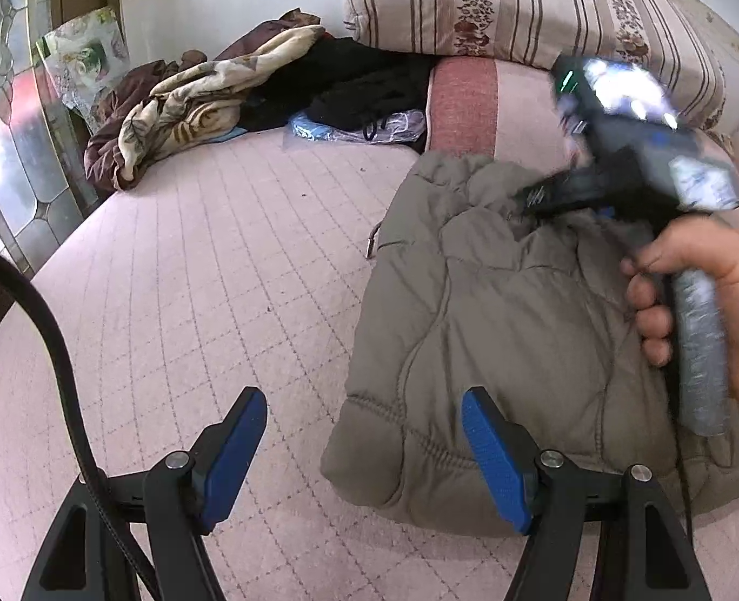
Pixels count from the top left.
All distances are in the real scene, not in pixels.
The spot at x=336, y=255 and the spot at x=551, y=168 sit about 379 mm from each other.
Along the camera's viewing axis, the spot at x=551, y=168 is 440 mm out.
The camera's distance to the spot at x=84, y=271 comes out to 314 mm.
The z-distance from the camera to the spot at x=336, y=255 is 329 mm.
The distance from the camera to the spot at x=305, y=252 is 331 mm.
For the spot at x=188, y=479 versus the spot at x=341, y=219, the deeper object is the spot at x=341, y=219.
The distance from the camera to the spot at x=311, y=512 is 166 mm.
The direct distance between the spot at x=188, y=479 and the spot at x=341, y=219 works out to 335 mm.
